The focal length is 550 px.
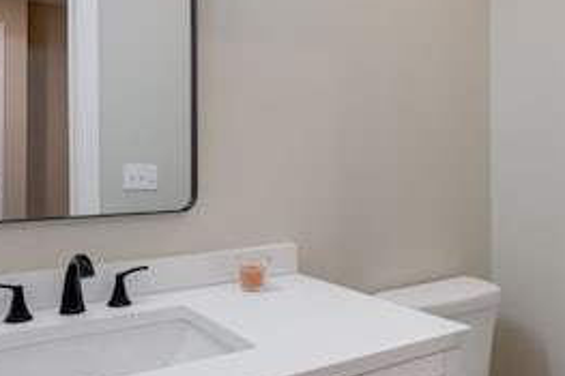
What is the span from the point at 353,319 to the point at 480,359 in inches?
33.1

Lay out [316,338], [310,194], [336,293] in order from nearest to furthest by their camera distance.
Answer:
[316,338]
[336,293]
[310,194]

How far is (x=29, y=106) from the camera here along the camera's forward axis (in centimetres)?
117

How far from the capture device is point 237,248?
1.48m

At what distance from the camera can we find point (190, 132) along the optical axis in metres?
1.38

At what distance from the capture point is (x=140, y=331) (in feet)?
3.89

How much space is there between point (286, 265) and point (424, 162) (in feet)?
2.16

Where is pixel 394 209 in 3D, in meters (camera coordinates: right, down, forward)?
(0.36, 0.07, 1.83)

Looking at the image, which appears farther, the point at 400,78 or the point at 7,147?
the point at 400,78

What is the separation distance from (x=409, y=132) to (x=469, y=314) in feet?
1.98

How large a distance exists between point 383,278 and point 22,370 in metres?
1.11

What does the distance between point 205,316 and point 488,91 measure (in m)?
1.46

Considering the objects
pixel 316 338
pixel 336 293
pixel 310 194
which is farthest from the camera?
pixel 310 194

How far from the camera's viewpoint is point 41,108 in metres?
1.19

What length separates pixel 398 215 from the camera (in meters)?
1.84

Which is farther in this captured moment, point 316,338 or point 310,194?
point 310,194

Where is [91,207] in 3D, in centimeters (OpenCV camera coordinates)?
(-44, 4, 126)

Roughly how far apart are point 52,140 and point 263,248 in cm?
61

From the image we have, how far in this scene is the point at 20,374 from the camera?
41.2 inches

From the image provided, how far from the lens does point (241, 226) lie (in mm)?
1492

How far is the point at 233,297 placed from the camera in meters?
1.32

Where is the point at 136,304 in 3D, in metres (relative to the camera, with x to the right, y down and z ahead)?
(-0.33, 0.26, 1.24)
